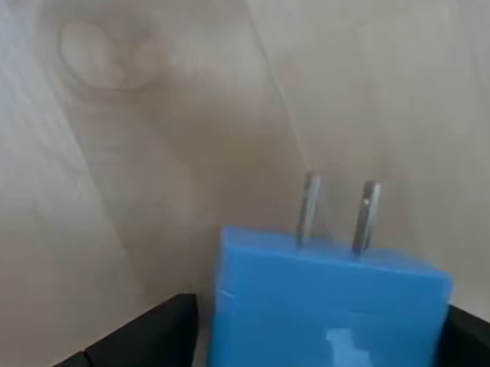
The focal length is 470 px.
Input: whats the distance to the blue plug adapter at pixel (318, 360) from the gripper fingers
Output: 2.1 centimeters
